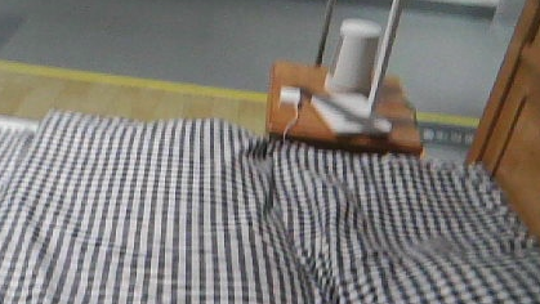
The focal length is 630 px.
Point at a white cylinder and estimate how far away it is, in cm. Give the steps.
Pixel: (352, 71)
Opposite edges: (347, 90), (362, 19)
Size in the image = √((362 − 347)² + (90 − 19)²) = 73 px
True size ≈ 19.9 cm
Depth = focal length × true size ÷ size in the image = 630 × 19.9 ÷ 73 = 171.7 cm
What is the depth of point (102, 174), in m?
1.21
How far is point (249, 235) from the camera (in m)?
1.06
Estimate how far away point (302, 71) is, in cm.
195.7
